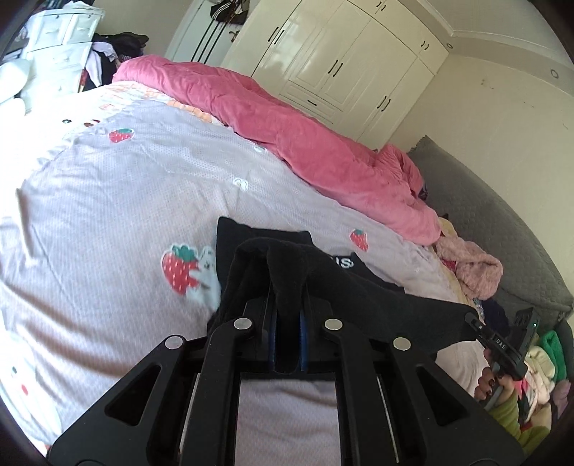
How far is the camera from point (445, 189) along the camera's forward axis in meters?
1.508

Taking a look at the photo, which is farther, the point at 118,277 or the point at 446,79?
the point at 446,79

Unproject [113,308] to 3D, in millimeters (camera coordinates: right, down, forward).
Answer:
(-166, 76, 154)

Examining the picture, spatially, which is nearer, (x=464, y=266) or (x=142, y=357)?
(x=142, y=357)

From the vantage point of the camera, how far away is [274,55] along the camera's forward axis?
1.950 m

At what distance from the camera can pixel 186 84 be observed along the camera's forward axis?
59.0cm

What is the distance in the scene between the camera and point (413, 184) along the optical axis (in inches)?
49.23

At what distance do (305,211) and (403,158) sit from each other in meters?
1.114

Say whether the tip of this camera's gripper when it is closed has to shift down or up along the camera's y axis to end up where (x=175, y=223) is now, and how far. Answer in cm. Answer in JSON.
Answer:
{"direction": "up", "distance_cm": 4.3}

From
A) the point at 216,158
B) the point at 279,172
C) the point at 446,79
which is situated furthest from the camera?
the point at 446,79

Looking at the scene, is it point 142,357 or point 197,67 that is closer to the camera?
point 142,357

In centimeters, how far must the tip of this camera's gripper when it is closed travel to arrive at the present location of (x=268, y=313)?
4.7

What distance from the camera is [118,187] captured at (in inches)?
9.79

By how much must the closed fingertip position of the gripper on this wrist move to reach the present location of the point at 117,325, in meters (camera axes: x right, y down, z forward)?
(-0.157, 0.055, 0.015)

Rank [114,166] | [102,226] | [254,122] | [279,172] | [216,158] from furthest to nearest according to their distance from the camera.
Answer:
1. [254,122]
2. [279,172]
3. [216,158]
4. [114,166]
5. [102,226]

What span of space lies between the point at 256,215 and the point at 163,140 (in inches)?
10.03

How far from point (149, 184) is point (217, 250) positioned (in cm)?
15.6

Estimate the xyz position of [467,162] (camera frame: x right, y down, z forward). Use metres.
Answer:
(1.834, -0.672, 1.605)

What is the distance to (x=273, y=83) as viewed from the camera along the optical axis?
7.171 feet

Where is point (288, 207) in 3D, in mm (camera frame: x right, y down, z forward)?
(3, -44, 460)

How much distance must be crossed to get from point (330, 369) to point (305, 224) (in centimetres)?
39.3

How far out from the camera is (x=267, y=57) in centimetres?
195.7

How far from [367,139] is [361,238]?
268.3 cm

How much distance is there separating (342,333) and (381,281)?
42.8 centimetres

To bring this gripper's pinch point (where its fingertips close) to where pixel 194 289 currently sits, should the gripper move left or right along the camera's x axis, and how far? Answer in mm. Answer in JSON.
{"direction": "left", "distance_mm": 104}

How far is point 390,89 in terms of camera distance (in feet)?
7.278

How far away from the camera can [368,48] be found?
6.119 feet
